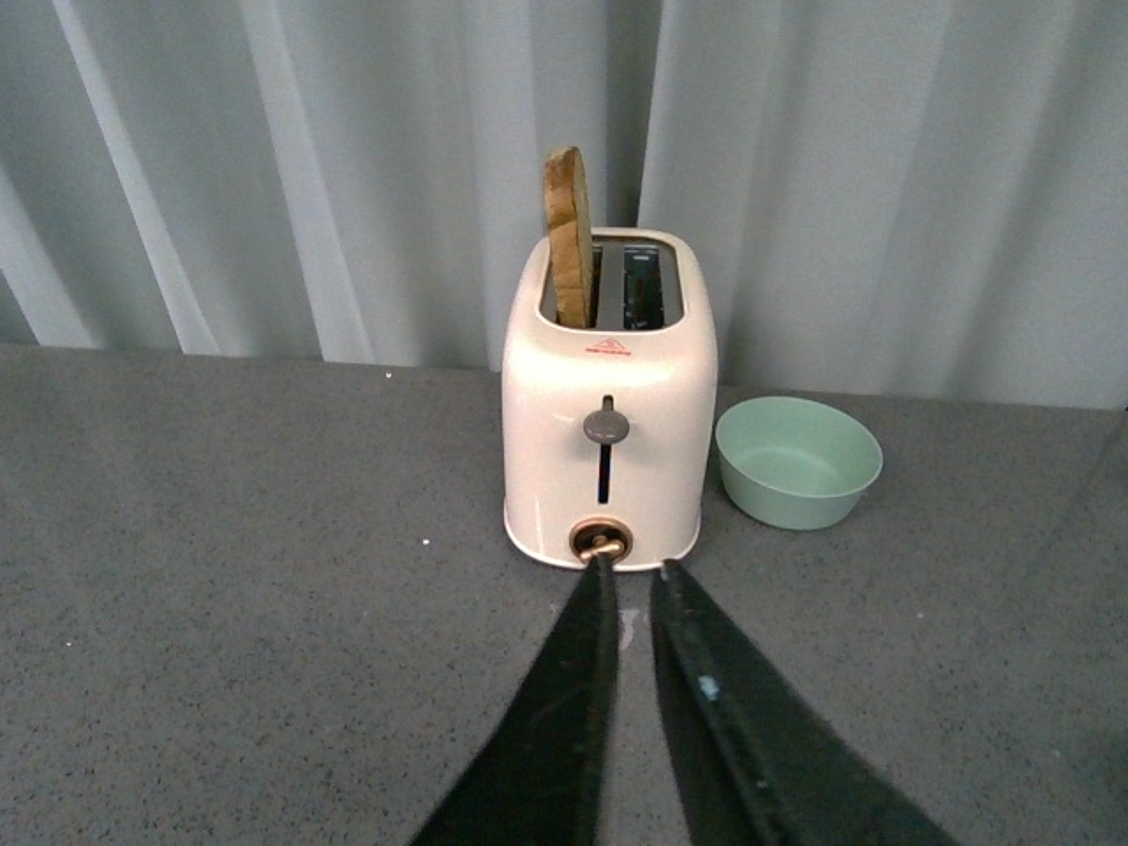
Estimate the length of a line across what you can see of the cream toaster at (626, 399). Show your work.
Actual span ≈ 12.2 cm
Endpoints: (503, 399), (714, 399)
Apparent span = 714 - 503 = 211 px
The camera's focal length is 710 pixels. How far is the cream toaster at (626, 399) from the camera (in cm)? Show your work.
Depth = focal length * actual span / apparent span = 710 * 12.2 / 211 = 41.1 cm
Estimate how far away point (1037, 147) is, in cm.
52.4
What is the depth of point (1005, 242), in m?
0.568
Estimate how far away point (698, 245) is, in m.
0.594
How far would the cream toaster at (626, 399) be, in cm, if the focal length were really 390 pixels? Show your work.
Depth = focal length * actual span / apparent span = 390 * 12.2 / 211 = 22.5 cm
